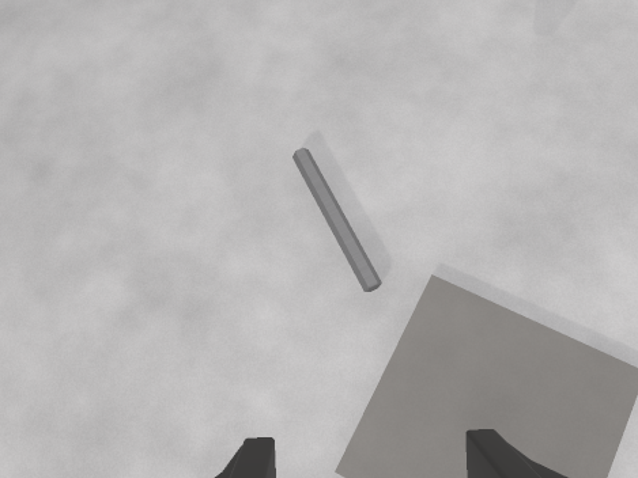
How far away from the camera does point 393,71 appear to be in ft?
0.96

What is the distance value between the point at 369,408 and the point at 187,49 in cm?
21.0

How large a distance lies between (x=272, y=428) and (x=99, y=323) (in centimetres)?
9.3

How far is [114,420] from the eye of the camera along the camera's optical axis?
247mm

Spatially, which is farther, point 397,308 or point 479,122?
point 479,122

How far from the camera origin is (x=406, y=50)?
11.70 inches

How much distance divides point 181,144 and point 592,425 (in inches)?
8.78

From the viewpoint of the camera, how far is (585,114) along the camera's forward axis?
0.27 metres

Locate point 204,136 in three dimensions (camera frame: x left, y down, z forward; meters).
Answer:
(0.058, -0.052, 0.293)

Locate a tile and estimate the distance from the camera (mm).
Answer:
[484, 384], 231 mm

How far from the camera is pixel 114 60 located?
1.038 feet

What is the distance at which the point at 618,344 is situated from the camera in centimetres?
23.5

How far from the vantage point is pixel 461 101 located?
28.3cm

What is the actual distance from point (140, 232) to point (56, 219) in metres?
0.04

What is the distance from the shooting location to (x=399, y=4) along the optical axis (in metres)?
0.31

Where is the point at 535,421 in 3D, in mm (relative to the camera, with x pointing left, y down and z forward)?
(-84, 71, 224)
